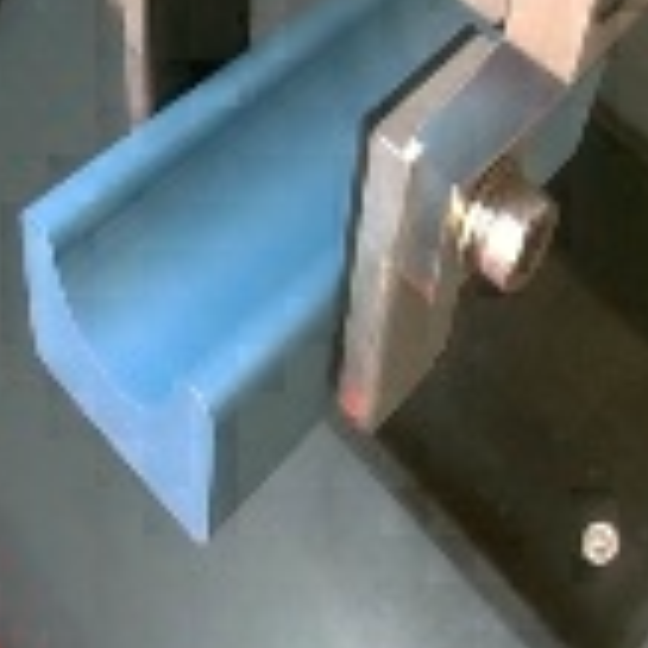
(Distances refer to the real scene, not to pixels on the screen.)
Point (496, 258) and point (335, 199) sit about four centimetres from each other.
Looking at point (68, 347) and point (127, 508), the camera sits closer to point (68, 347).
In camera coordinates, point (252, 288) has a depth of fourteen centimetres.
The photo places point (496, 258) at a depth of twelve centimetres.
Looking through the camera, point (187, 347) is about fourteen centimetres away.
